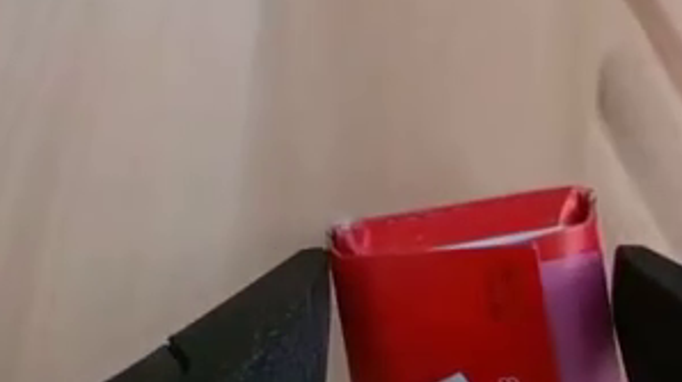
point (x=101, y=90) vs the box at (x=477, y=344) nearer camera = The box at (x=477, y=344)
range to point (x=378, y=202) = 23.1 cm
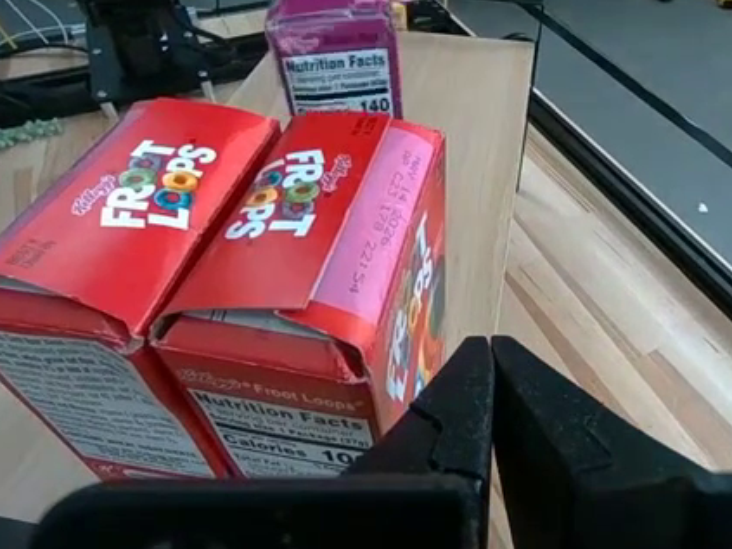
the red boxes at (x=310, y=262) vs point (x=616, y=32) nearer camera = The red boxes at (x=310, y=262)
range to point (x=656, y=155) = 192.6 cm
